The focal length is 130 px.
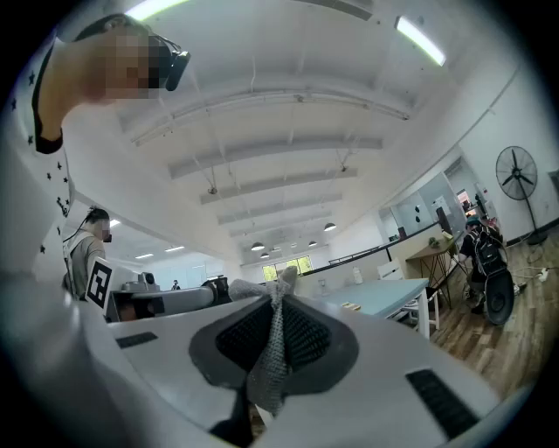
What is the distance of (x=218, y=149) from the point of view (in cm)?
232.3

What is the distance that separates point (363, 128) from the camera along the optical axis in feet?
8.026

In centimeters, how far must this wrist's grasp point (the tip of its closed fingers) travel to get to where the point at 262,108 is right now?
270.4

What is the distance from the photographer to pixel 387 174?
125.83 inches

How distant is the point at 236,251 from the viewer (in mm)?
5811

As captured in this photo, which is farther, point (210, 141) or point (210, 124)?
point (210, 141)

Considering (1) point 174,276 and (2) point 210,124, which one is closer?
(2) point 210,124

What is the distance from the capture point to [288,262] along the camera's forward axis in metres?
5.775

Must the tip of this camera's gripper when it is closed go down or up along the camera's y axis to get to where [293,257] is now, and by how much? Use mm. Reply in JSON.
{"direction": "down", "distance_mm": 1293}

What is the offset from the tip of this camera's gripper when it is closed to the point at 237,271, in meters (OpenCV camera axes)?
(-1.861, 1.870, 5.373)

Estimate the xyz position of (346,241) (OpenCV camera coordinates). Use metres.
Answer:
(3.215, 0.680, 5.948)

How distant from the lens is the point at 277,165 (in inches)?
131.98

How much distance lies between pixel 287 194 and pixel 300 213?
148.1cm

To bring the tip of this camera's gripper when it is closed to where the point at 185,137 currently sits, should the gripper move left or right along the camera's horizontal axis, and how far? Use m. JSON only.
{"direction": "left", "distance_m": 1.688}

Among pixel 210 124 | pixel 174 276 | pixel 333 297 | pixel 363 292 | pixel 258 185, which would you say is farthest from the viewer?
pixel 174 276

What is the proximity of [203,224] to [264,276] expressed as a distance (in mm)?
3316

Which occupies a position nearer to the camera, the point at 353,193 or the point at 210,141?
the point at 210,141

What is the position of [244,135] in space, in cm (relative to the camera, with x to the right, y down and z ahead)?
(-68.0, -181.6, 222.9)

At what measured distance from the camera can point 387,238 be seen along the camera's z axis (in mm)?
4060

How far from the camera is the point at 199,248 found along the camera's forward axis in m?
3.470

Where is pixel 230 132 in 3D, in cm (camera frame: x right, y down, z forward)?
(-93.1, -178.9, 207.5)

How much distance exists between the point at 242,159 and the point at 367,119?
3027 millimetres

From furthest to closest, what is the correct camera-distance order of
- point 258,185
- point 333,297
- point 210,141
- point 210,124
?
point 258,185, point 210,141, point 210,124, point 333,297

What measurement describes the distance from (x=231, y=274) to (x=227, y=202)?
2.874 metres

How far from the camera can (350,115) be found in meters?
2.106

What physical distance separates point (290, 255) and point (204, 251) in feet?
11.636

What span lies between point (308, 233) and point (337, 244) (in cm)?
170.7
